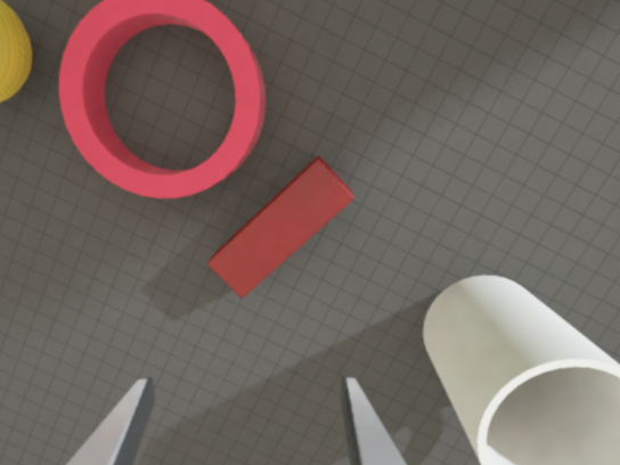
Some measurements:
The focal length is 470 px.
What's the distance between the gripper's fingertips and the roll of tape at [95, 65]?
Answer: 0.179 m.
From the wrist camera, does the mug show up left or right of the gripper?
Answer: Right.
Where do I need to move, side to side and up and down, to be pointing at the block at [280, 227]?
Answer: Right 0.010 m / up 0.016 m.
Distance between end-effector fingertips and point [105, 103]?
Answer: 0.180 m.
Measured only along the gripper's pointing direction, how far away from the fingertips is the mug?
Answer: 0.056 m.
What is the current distance between the fingertips and point [19, 236]?
Answer: 0.196 m.
